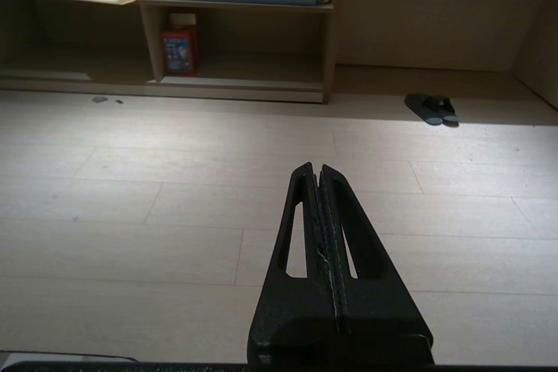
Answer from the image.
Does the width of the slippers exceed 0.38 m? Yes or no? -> no
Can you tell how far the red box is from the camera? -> ~1.58 m
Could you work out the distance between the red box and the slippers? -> ~1.25 m
